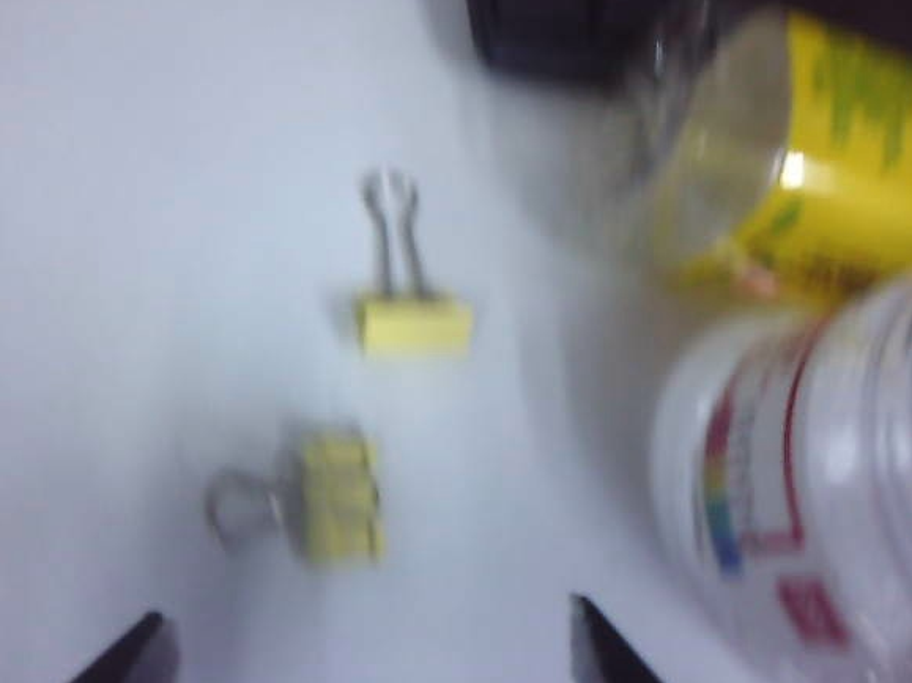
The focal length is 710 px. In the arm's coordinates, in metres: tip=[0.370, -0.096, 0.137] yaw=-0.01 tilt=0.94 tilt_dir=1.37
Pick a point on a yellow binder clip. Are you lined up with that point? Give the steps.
Yellow binder clip: pixel (421, 321)
Where the gripper would land if it went straight down: (315, 633)
Offset right in the picture: about 0.015 m
Offset up in the picture: about 0.066 m
Picture right, in the arm's axes = (cos(yaw), sin(yaw)) = (cos(-0.01), sin(-0.01)) = (1.000, -0.010)
Picture up, in the arm's axes = (-sin(yaw), cos(yaw)) = (0.010, 1.000)
Move = offset right * picture right + offset up * picture up = 0.015 * (1.000, -0.010) + 0.066 * (0.010, 1.000) = (0.016, 0.066) m
Target = tip + move = (0.370, -0.096) + (0.016, 0.066) = (0.386, -0.030) m
Distance to move = sqrt(0.016^2 + 0.066^2) = 0.068 m
Lined up (within 0.02 m)? 0.068 >= 0.02, so no
